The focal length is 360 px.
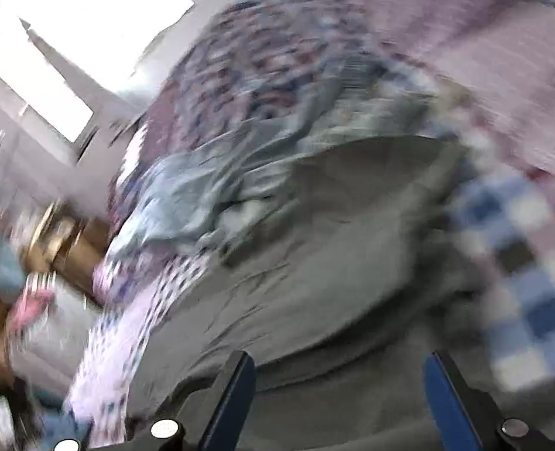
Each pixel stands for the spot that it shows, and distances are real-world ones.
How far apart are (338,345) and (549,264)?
140 millimetres

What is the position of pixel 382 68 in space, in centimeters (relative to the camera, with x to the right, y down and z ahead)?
(18.6, -30.1, 61.6)

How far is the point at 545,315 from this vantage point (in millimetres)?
142

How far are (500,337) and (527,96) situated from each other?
245 mm

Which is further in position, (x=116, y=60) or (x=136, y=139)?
(x=116, y=60)

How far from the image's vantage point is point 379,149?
0.355 m

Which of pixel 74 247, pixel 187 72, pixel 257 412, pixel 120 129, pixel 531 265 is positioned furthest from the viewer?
pixel 74 247

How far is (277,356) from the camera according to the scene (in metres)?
0.244

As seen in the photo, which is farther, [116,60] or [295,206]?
[116,60]

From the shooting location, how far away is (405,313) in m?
0.192

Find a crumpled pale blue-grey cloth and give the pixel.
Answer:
(205,198)

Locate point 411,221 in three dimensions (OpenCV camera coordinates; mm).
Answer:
(88, -4, 227)

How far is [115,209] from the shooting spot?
4.232 feet

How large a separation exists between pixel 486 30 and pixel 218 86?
2.099 feet

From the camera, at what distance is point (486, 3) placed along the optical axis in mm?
464

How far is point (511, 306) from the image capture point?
162mm

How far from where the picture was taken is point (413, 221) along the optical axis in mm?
226

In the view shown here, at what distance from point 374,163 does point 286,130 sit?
30.5 centimetres
